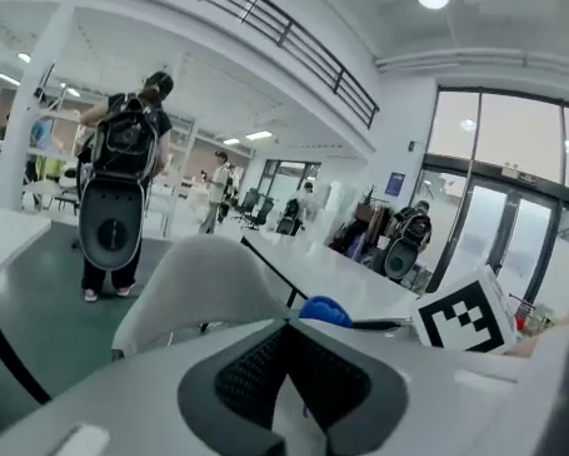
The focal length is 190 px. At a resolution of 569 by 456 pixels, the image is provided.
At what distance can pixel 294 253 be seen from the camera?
2.888 feet

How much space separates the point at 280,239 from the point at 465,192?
3478mm

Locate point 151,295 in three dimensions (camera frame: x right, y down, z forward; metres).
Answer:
(-0.308, 0.153, 0.375)

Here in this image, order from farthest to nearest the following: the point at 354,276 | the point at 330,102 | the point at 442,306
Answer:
the point at 330,102 → the point at 354,276 → the point at 442,306

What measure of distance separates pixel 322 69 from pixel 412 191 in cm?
265.7

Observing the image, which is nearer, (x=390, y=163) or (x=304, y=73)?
(x=304, y=73)

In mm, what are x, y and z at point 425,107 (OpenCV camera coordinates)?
(2825, -2473, 2909)

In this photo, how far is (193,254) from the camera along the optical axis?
0.48m

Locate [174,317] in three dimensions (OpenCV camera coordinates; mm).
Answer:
(-293, 235, 435)

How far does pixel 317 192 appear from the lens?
4.17m

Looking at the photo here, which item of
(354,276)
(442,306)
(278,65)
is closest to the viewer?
(442,306)

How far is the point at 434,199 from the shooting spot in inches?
113.51

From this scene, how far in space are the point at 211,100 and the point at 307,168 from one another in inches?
118.95

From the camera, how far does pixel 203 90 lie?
317.7 cm

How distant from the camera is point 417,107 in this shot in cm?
304.1

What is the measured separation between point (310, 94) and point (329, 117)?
1.639 ft

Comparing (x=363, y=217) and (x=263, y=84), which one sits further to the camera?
(x=363, y=217)

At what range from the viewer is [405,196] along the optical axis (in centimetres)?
307.1

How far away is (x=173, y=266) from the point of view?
1.433 feet

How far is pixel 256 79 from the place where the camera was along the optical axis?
209.1 centimetres

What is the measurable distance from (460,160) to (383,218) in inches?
74.21

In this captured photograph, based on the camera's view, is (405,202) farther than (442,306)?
Yes

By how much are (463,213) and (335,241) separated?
2.40 m
